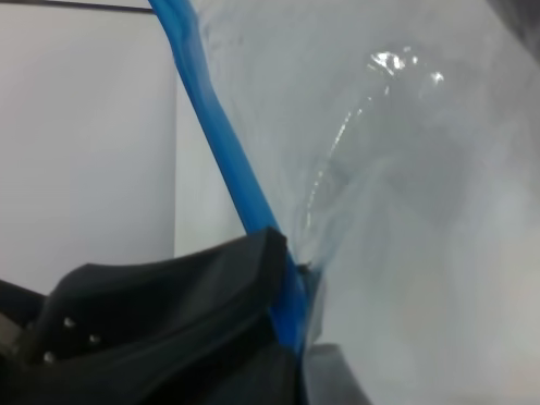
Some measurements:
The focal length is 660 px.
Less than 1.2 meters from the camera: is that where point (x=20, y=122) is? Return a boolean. true
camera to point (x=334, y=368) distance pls about 0.105 meters
